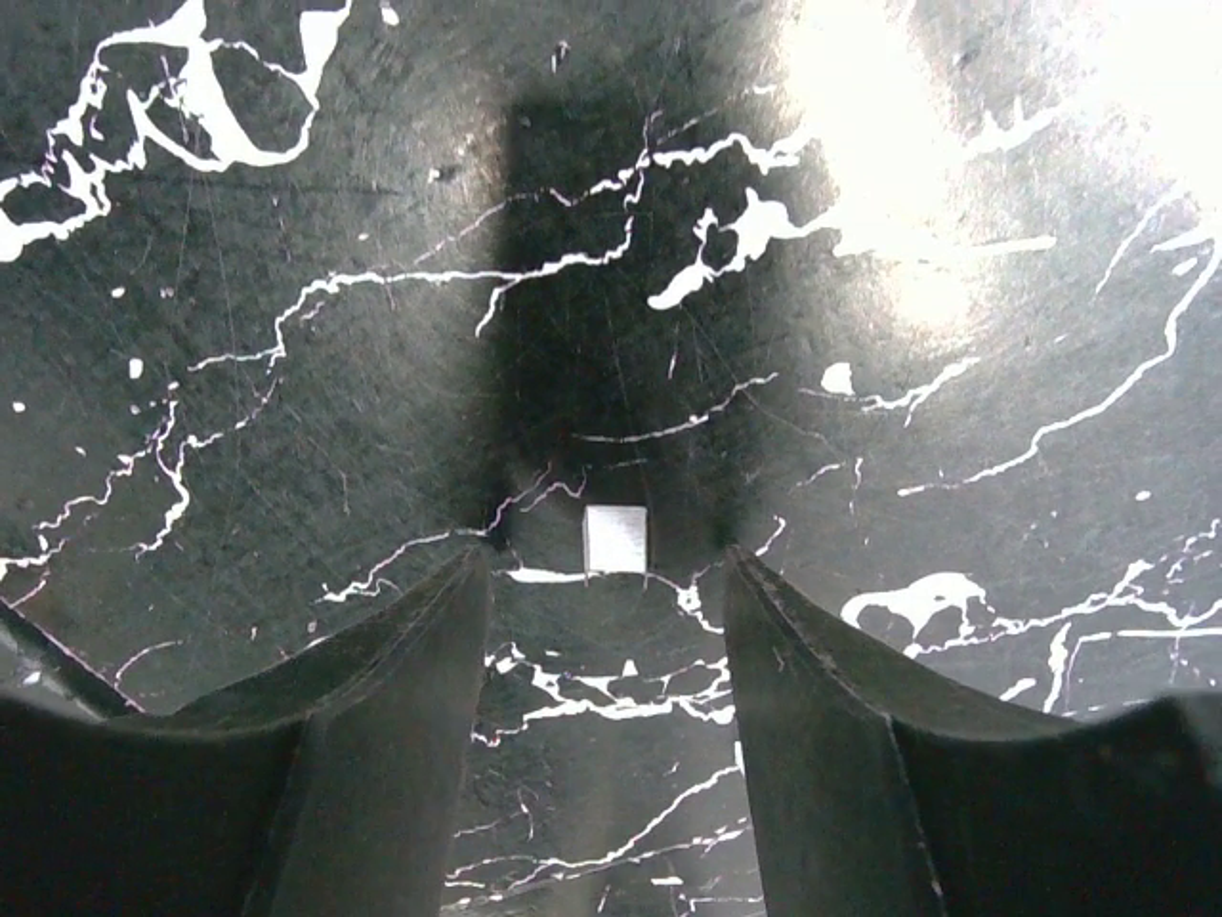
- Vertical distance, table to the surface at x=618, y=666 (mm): 0
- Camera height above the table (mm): 125
